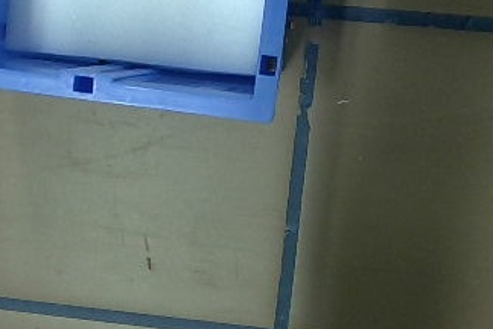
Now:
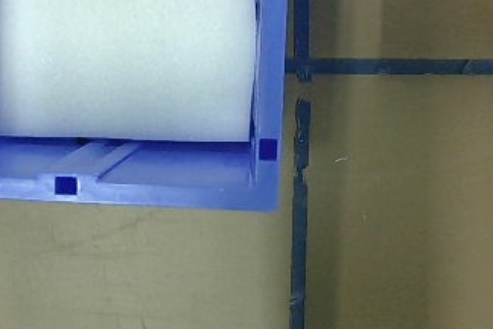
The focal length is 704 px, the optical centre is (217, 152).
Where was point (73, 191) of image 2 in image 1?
[90, 89]
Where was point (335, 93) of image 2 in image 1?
[343, 38]
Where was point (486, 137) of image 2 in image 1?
[482, 91]
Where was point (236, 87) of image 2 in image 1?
[249, 22]
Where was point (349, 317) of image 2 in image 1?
[338, 251]
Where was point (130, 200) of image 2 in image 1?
[139, 101]
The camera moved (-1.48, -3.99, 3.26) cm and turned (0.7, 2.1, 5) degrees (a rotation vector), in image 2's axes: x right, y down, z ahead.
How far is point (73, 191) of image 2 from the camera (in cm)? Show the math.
In image 1: (90, 89)
Lens distortion: small
With the camera's turn undone = (90, 89) rotated by (-0.7, -2.1, -5) degrees = (59, 110)
Shift in y = 110 - 191 = -81 px
Pixels from centre = 110 - 152 = -42 px
Depth = (focal length * move down - pixels from centre * move ahead) / shift = (704 * (-3.99) - (-42) * 3.26) / (-81) = (-2808.96 - (-136.92)) / (-81) = -2672.04 / (-81) = 33.0 cm
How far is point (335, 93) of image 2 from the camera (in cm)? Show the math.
In image 1: (343, 38)
Lens distortion: small
With the camera's turn undone = (343, 38) rotated by (-0.7, -2.1, -5) degrees = (306, 38)
Shift in y = 38 - 93 = -55 px
Pixels from centre = 38 - 152 = -114 px
Depth = (focal length * move down - pixels from centre * move ahead) / shift = (704 * (-3.99) - (-114) * 3.26) / (-55) = (-2808.96 - (-371.64)) / (-55) = -2437.32 / (-55) = 44.3 cm
